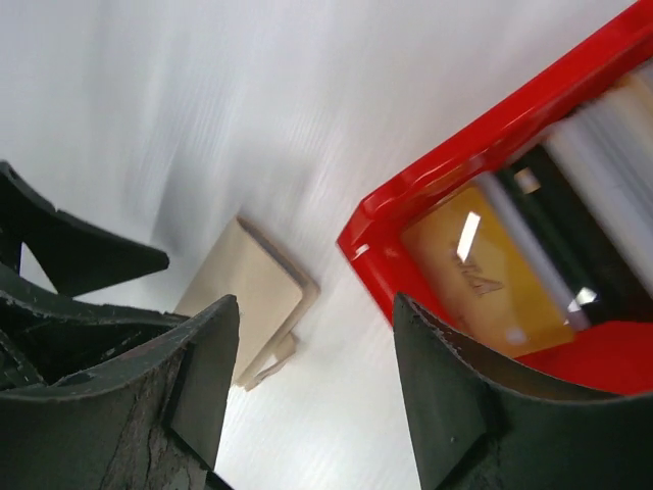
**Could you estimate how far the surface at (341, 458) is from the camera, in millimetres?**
approx. 271 millimetres

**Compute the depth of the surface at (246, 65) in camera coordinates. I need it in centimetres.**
approx. 26.4 centimetres

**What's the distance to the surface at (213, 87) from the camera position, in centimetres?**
approx. 27.7 centimetres

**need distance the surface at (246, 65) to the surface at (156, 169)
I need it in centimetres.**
approx. 10.9 centimetres

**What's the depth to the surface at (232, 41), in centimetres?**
approx. 26.6 centimetres

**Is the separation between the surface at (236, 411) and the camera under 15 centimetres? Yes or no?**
no

